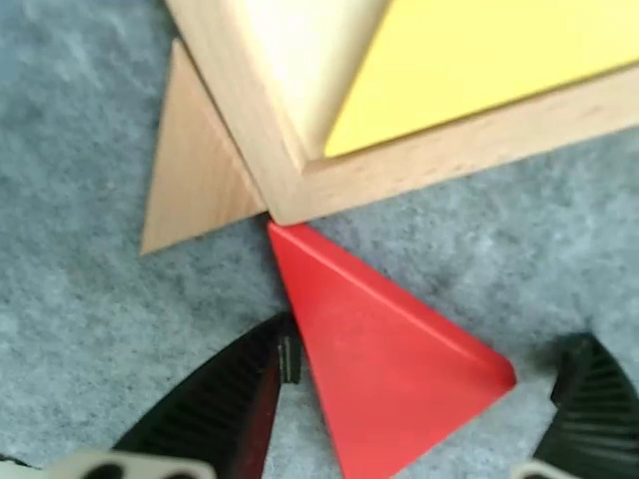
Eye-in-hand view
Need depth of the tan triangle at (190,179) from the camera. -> approximately 0.092 metres
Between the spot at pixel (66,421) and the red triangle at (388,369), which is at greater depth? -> the spot at pixel (66,421)
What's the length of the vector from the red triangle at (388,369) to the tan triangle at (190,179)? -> approximately 0.062 metres
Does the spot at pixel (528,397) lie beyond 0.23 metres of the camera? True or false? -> false
